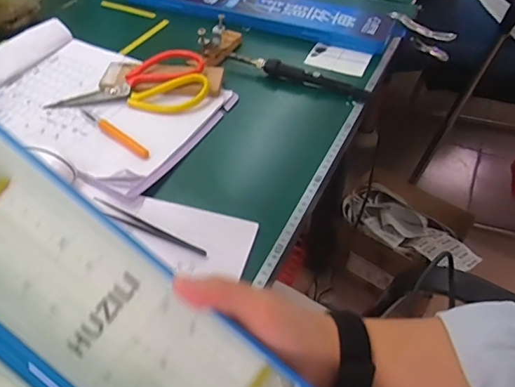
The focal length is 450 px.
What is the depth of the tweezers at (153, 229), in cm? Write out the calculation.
Opposite edges: (92, 199), (206, 256)
Actual size across the line of sight ≈ 11.9 cm
Size in the image = sqrt((206 - 92)^2 + (256 - 199)^2) = 127 px
Distance from the camera = focal length * actual size / size in the image = 450 * 11.9 / 127 = 42.2 cm
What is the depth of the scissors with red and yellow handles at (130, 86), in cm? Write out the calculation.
Opposite edges: (44, 107), (205, 67)
Actual size across the line of sight ≈ 21.0 cm
Size in the image = sqrt((205 - 44)^2 + (107 - 67)^2) = 166 px
Distance from the camera = focal length * actual size / size in the image = 450 * 21.0 / 166 = 56.9 cm
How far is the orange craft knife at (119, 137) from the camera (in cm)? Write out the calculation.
Opposite edges: (80, 108), (149, 158)
Actual size across the line of sight ≈ 9.8 cm
Size in the image = sqrt((149 - 80)^2 + (158 - 108)^2) = 85 px
Distance from the camera = focal length * actual size / size in the image = 450 * 9.8 / 85 = 51.9 cm
